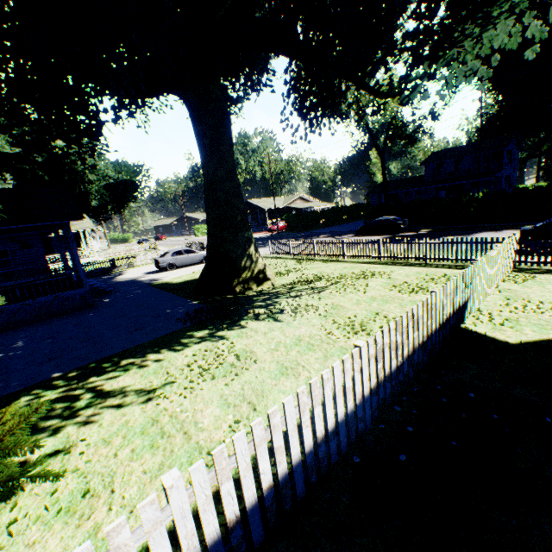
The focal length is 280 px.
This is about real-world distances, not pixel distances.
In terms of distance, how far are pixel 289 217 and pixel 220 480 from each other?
140ft

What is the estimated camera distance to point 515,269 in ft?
37.4

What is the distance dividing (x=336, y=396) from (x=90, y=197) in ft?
141

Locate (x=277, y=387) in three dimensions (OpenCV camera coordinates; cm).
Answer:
(3, 234, 579)

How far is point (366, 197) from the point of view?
249 ft

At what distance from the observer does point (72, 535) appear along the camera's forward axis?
11.3ft

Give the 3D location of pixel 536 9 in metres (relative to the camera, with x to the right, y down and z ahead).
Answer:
(31.31, -32.04, 33.12)

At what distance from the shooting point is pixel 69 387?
686 cm

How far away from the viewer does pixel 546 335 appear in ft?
20.9

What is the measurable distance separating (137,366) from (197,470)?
597 cm

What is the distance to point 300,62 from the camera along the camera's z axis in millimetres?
11523

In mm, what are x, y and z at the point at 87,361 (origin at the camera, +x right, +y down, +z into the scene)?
(-5564, 2534, 8148)

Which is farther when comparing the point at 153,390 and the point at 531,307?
the point at 531,307

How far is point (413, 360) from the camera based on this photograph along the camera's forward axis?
541 centimetres

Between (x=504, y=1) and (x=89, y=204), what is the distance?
47820 millimetres

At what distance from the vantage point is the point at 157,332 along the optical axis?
383 inches

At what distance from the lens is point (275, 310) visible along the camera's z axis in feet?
33.8

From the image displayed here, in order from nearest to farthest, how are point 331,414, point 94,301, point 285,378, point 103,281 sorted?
point 331,414 → point 285,378 → point 94,301 → point 103,281

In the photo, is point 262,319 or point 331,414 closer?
point 331,414

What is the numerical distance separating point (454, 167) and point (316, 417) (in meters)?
50.8

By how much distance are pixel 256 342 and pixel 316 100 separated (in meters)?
12.9

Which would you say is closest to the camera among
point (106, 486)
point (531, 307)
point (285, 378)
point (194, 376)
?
point (106, 486)

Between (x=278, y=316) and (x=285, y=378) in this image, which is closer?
(x=285, y=378)
